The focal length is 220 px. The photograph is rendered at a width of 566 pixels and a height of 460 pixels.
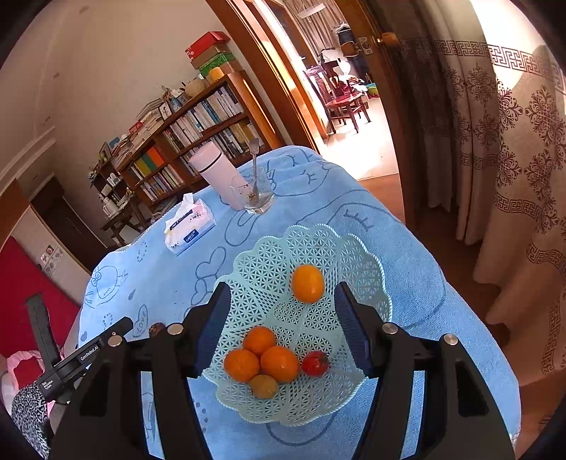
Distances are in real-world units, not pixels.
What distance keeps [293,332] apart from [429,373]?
0.188 meters

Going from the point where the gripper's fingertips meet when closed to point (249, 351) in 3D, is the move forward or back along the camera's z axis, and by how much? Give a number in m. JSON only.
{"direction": "forward", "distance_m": 0.067}

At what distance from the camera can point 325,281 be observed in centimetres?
24.8

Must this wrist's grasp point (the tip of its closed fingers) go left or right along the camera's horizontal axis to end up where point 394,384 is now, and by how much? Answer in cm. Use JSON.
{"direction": "right", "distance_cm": 3.3}

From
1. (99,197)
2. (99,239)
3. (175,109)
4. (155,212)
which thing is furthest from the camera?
(99,239)

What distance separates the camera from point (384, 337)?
0.229 feet

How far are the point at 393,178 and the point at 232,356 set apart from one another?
168.1cm

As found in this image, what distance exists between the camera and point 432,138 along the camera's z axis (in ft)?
2.428

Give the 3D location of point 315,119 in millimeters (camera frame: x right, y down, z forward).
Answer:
(408, -1308, 2264)

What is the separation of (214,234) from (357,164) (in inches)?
69.51

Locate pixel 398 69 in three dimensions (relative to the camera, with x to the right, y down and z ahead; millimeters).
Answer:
(468, -647, 588)

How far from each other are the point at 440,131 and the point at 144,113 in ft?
6.075

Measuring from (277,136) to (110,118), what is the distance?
71.51 inches

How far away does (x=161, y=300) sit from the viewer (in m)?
0.389

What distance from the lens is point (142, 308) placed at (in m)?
0.400

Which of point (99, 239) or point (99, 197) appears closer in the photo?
point (99, 197)

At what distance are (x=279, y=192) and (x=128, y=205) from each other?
215.9 centimetres

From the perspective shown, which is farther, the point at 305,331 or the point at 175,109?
the point at 175,109

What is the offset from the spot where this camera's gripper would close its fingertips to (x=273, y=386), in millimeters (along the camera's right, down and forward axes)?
(-7, 107, 36)

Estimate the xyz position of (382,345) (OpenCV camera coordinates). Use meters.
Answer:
(0.039, 0.043, 0.068)

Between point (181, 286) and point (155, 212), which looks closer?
point (181, 286)

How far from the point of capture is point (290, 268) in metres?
0.276

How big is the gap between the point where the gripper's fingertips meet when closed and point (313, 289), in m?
0.110

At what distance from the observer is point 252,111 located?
1.121 m

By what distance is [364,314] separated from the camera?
8.6 centimetres

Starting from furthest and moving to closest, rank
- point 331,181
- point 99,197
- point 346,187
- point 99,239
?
point 99,239 > point 99,197 > point 331,181 > point 346,187

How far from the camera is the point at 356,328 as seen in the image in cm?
8.1
